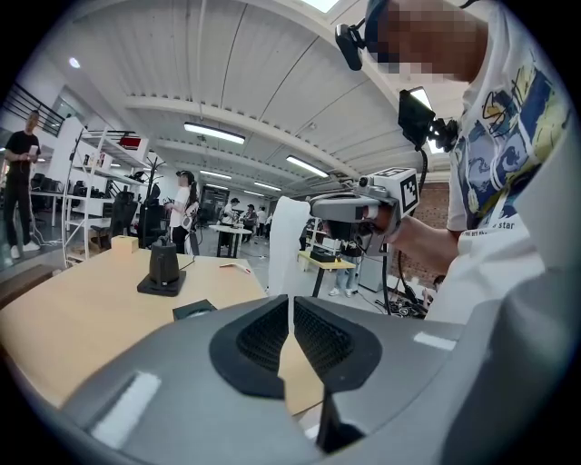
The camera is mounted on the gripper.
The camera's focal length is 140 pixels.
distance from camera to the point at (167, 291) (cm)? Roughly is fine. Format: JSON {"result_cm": 38}
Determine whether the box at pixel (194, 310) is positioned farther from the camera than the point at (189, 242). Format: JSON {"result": false}
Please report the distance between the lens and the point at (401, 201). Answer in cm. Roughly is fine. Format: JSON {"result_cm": 17}
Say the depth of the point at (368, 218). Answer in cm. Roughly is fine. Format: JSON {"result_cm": 20}
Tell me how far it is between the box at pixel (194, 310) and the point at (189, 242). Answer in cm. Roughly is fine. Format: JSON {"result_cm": 176}
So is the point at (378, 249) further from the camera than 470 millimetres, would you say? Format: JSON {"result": false}
